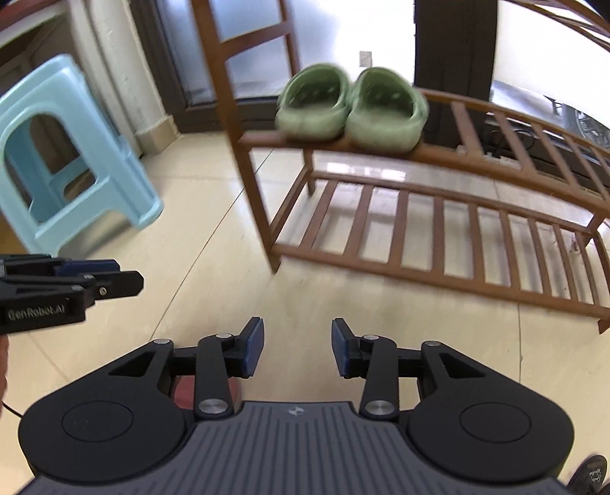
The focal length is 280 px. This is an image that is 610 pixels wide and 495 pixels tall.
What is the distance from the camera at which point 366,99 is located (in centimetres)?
25.1

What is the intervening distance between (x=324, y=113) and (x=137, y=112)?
89.4 centimetres

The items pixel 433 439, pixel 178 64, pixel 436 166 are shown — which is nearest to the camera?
pixel 433 439

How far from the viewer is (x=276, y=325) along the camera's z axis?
1.429 feet

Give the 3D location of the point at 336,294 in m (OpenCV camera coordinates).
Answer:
(0.066, 0.061, 0.455)

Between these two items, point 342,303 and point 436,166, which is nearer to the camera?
point 436,166

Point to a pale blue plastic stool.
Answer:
(72, 152)

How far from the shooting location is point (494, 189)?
55.5 cm

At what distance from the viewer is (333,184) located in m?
0.55

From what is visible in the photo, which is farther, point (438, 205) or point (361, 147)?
point (438, 205)

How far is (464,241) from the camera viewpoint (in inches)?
18.79

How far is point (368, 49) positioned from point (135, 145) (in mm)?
848

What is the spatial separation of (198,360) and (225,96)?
0.27 metres

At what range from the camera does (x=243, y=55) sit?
684 millimetres

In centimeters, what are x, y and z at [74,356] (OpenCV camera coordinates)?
(-46.4, 20.9, 43.4)

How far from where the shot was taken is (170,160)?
0.83 m

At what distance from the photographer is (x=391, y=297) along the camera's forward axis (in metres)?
0.44

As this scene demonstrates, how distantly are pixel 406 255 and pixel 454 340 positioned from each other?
176 millimetres
